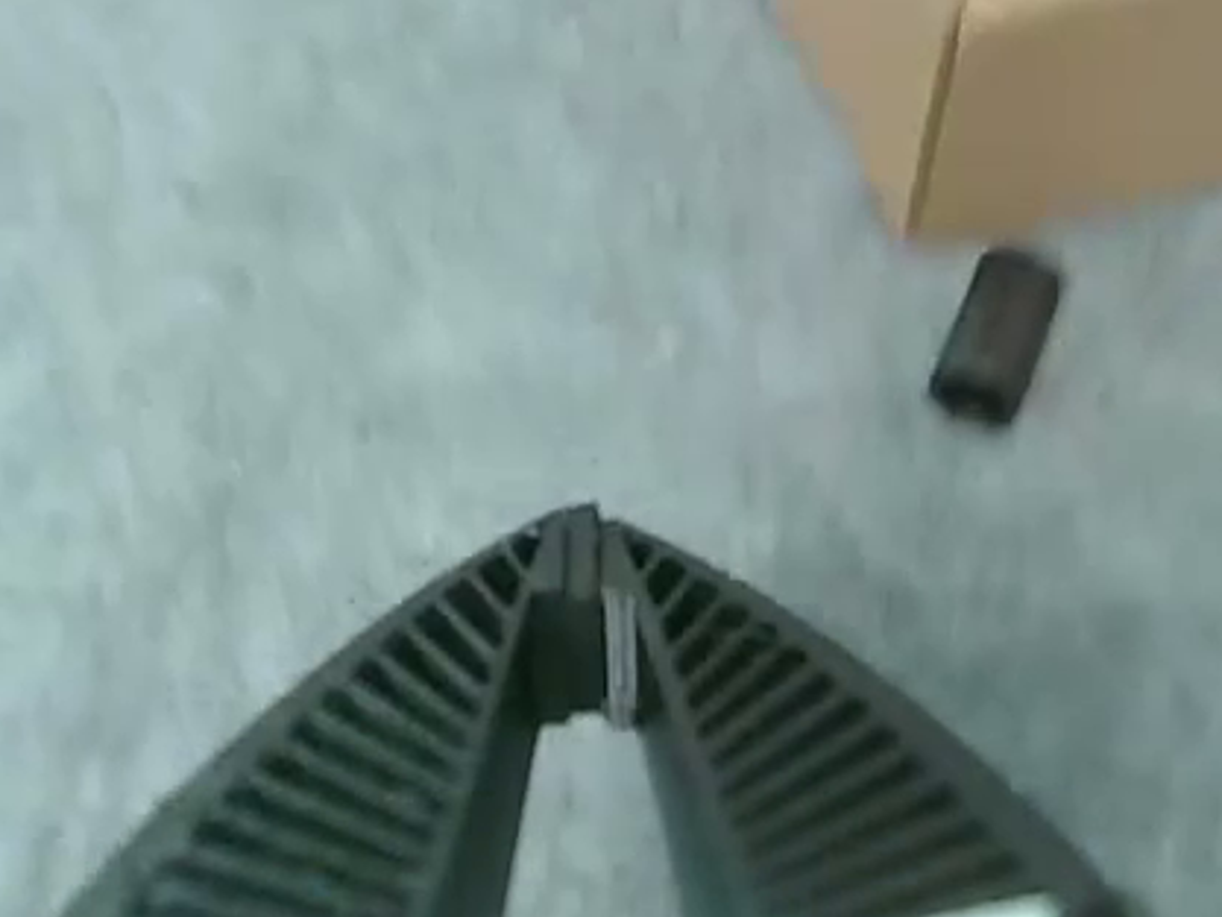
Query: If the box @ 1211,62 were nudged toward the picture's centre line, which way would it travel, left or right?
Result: Left.
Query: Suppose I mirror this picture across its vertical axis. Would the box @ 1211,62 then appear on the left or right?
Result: Left.
